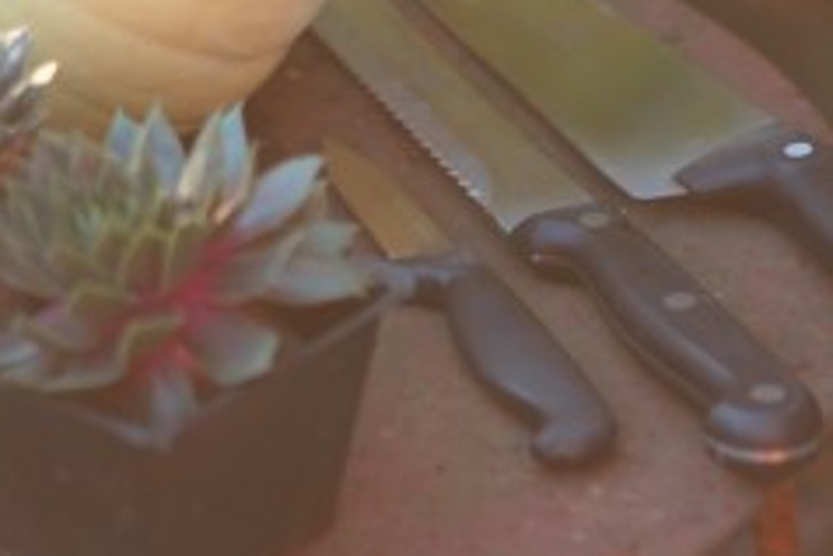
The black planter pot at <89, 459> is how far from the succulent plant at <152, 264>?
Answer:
0.05 metres
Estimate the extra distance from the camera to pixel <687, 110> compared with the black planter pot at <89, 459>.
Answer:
0.26 metres
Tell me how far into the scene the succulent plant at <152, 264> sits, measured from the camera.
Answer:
1.28 metres
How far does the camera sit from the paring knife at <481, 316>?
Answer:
1.42 metres
